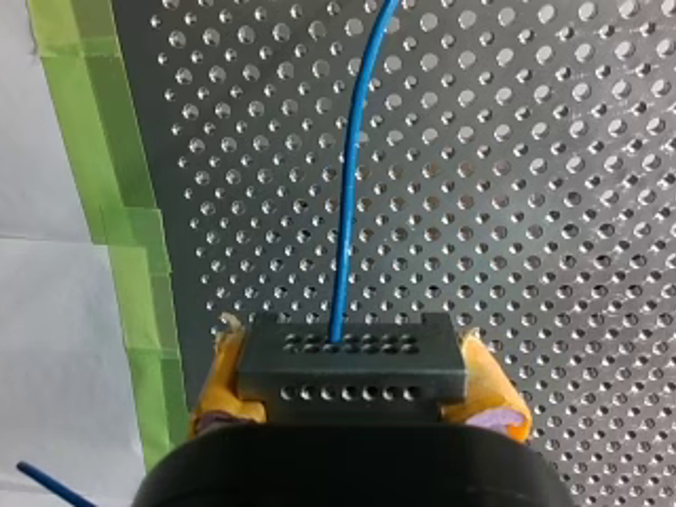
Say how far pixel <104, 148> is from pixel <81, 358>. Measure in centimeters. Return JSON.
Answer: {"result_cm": 16.8}
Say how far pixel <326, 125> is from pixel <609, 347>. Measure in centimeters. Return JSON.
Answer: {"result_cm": 22.7}
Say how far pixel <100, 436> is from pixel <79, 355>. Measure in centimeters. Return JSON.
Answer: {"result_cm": 7.5}
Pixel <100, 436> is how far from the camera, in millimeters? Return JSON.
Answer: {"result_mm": 502}
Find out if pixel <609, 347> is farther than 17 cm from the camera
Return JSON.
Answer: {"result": true}
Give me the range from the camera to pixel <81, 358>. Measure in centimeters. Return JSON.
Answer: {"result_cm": 47.1}
